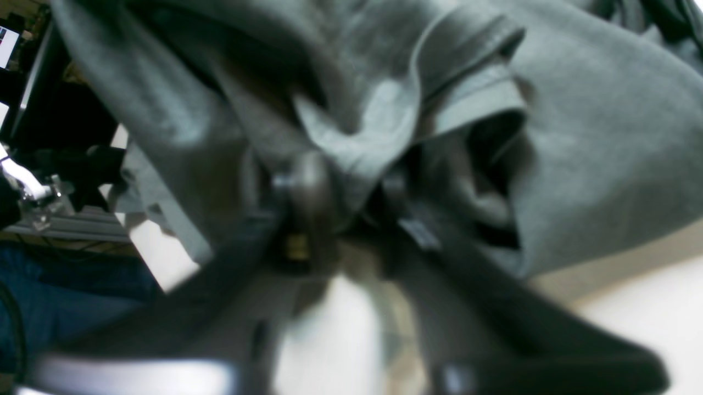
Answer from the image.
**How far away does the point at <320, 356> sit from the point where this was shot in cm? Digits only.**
16.7

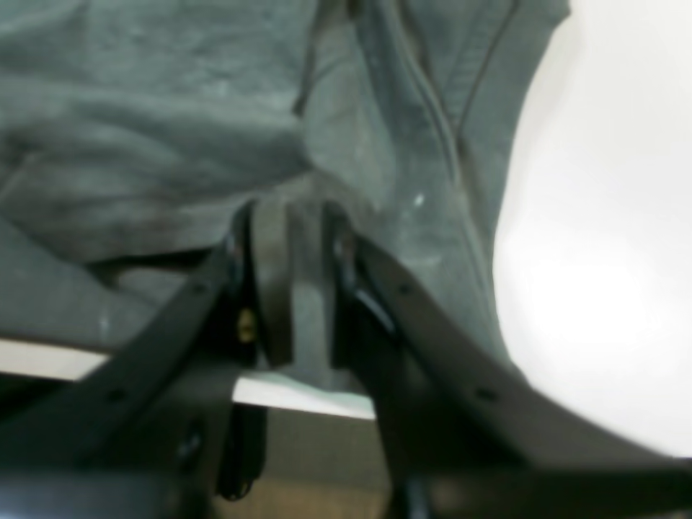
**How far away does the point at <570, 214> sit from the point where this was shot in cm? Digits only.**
15.5

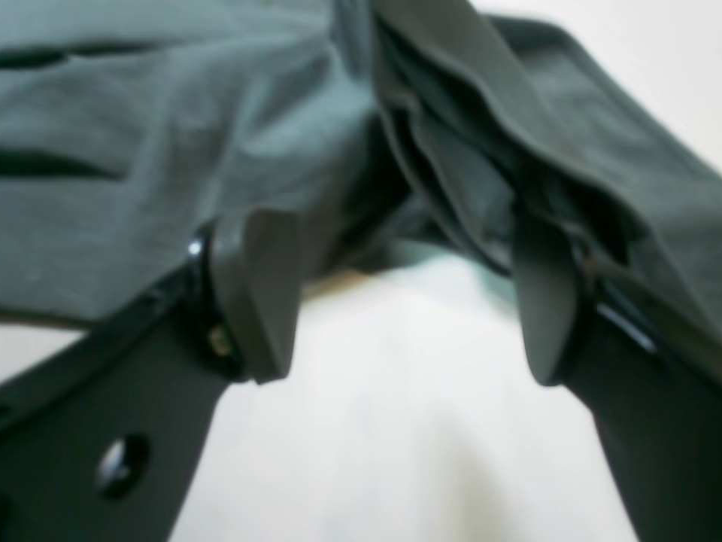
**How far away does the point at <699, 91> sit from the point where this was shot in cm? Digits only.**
17.6

